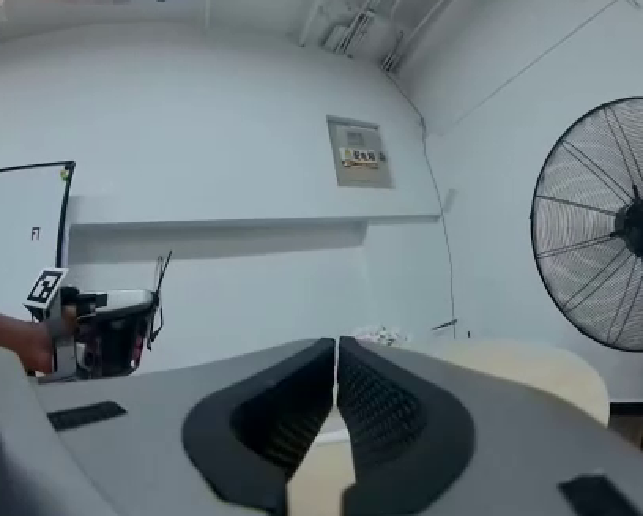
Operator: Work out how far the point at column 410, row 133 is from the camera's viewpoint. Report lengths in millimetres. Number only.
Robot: 1756
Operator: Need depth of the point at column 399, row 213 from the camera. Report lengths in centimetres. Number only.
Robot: 154
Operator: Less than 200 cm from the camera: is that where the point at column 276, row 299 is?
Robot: Yes
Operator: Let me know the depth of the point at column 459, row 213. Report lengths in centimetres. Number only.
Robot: 164
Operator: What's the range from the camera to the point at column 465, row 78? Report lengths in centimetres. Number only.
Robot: 131
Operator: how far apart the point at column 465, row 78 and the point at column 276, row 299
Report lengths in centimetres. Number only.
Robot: 206
